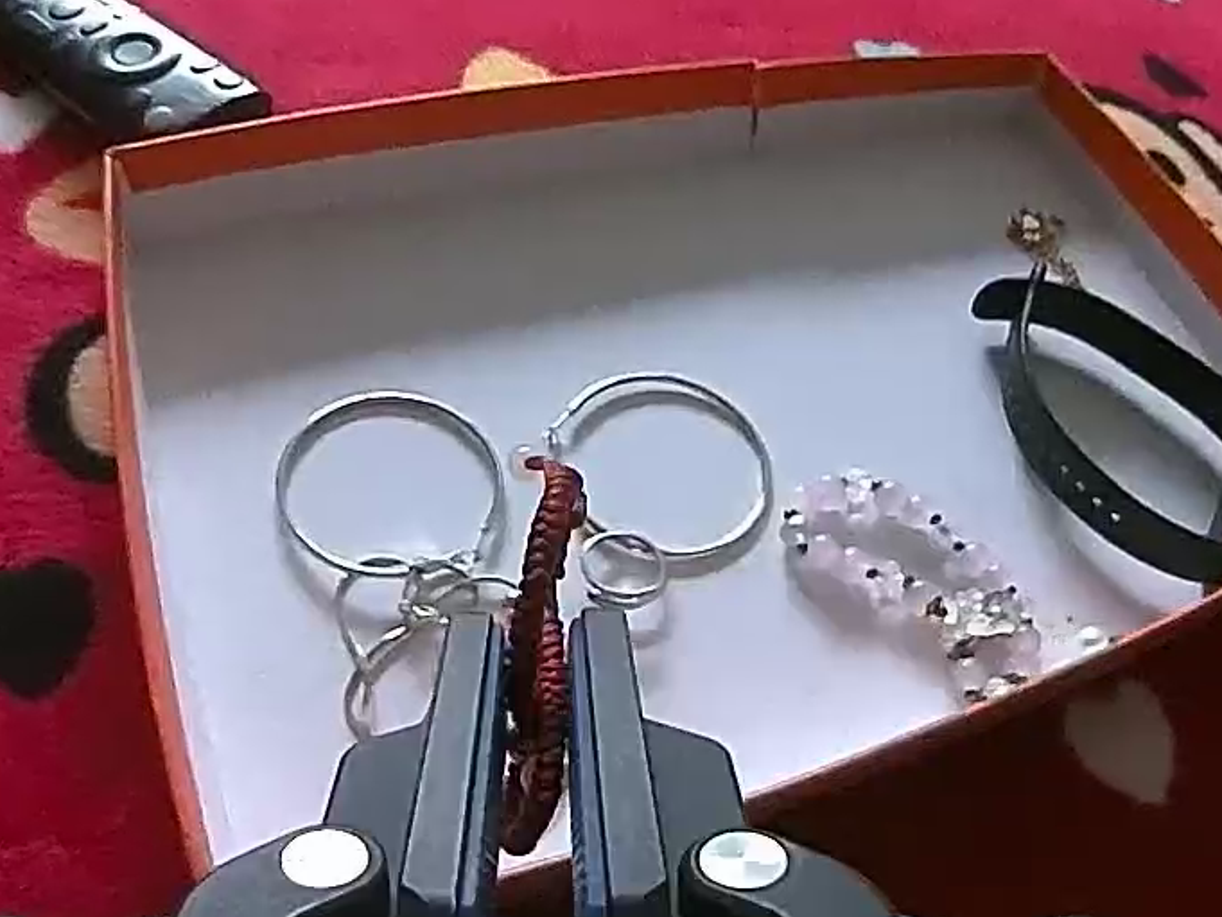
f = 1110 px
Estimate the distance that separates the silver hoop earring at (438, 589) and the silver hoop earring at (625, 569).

3.9 centimetres

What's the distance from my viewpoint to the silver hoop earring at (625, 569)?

22.8 centimetres

